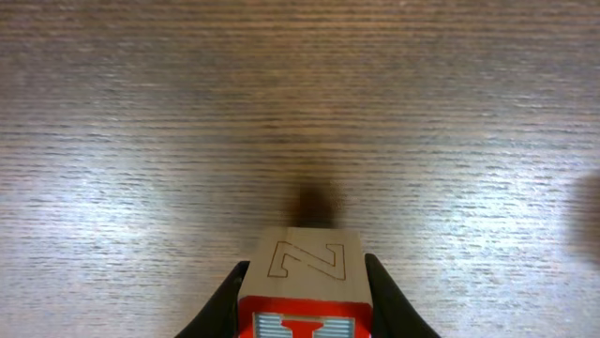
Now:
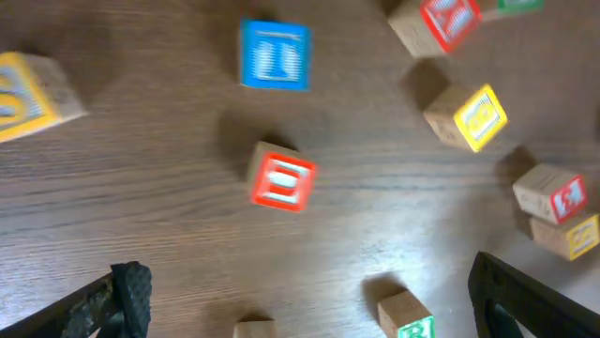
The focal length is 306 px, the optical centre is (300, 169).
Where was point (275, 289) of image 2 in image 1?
[387, 142]
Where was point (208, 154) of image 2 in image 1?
out of view
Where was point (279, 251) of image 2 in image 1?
[415, 29]
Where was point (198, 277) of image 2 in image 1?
[211, 78]
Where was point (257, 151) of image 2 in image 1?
out of view
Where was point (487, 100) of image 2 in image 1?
out of view
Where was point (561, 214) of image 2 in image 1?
out of view
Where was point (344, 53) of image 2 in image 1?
out of view
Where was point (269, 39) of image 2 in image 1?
out of view
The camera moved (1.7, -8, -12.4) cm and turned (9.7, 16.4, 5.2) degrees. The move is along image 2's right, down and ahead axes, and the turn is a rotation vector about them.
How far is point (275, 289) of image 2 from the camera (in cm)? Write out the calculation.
Match in image 1: (387, 142)
Lens distortion: small
Corrected for the turn = (387, 142) rotated by (-9.7, -16.4, -5.2) degrees = (297, 191)
Shift in y = 191 − 289 = -98 px
Pixels from centre = 191 − 169 = 22 px
Depth = (focal length × move down − pixels from centre × move ahead) ÷ shift = (306 × (-8) − 22 × (-12.4)) ÷ (-98) = (-2448 − (-272.8)) ÷ (-98) = -2175.2 ÷ (-98) = 22.2 cm
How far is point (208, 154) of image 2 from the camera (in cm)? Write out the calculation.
Match in image 1: out of view, so can't triangulate
Depth by eye ≈ 18.2 cm
